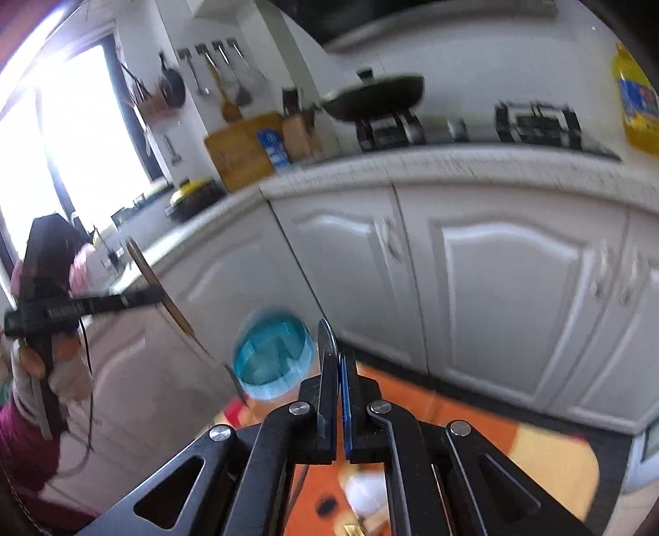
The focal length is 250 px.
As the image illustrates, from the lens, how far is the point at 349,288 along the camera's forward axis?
0.79 m

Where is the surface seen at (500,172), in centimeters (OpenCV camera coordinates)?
(24.3, -17.3, 27.7)

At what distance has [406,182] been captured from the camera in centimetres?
42.6

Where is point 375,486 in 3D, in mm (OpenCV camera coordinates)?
(50, 223, 226)

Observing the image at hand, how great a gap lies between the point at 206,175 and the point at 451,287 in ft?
3.59

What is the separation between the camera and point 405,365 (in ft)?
2.88

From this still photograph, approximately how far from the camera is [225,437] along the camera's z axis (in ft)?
0.20

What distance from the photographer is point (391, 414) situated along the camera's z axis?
0.07 m

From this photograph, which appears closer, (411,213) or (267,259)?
(411,213)

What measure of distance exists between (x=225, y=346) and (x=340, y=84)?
3.758ft

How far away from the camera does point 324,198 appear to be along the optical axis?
23.26 inches

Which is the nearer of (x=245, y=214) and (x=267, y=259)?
(x=245, y=214)

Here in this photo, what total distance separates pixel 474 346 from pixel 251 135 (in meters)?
1.12

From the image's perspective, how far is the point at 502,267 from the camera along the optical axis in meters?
0.40

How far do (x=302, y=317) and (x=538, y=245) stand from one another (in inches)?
32.22

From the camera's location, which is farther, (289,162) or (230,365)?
(289,162)

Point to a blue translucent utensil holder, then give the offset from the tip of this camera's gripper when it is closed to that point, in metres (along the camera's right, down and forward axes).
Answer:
(272,359), offset (-0.090, 0.064, 0.236)

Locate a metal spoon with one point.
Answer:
(326, 336)

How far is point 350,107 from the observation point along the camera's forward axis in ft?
1.79
